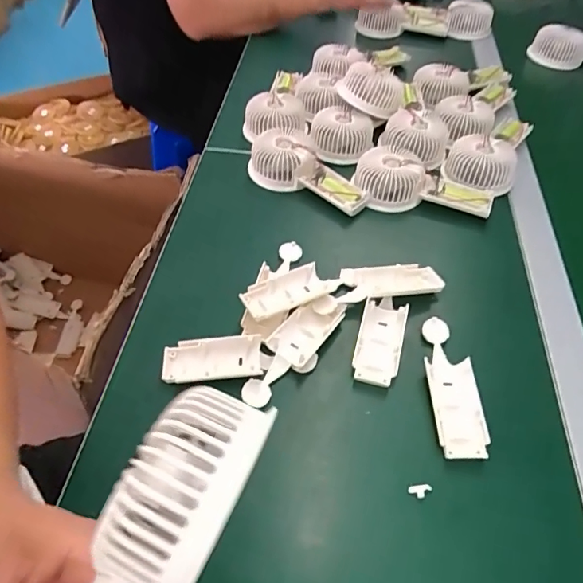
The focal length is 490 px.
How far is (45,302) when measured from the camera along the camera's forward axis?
1.080 m

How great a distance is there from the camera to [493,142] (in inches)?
23.54

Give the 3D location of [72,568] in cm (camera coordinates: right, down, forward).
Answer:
(-9.7, 12.3, 21.8)

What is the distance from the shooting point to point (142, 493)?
0.187m

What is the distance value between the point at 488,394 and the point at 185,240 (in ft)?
1.267

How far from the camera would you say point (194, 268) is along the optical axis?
625 mm

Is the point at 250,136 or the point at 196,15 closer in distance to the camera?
the point at 250,136

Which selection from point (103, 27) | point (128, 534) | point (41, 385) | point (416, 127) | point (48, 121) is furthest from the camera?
point (48, 121)

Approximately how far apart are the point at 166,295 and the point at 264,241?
0.189 metres

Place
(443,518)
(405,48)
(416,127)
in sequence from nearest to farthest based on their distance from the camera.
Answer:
(443,518), (416,127), (405,48)

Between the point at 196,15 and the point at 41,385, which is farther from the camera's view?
the point at 196,15

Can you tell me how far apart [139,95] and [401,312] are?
98.6 centimetres

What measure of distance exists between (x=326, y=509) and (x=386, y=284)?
0.736ft

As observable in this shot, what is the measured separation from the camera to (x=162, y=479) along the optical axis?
189 mm

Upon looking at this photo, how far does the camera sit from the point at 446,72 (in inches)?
27.77

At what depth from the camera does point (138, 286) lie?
61.5 cm

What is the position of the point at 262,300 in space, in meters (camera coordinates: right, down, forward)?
(-0.028, 0.009, 0.463)

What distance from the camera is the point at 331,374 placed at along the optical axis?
44.6 cm

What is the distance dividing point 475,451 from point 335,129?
40.9cm

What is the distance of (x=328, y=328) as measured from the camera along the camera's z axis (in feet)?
1.486

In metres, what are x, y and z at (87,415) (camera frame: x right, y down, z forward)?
(-0.245, 0.148, 0.585)

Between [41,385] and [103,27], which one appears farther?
[103,27]

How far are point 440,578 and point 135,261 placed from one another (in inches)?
18.67
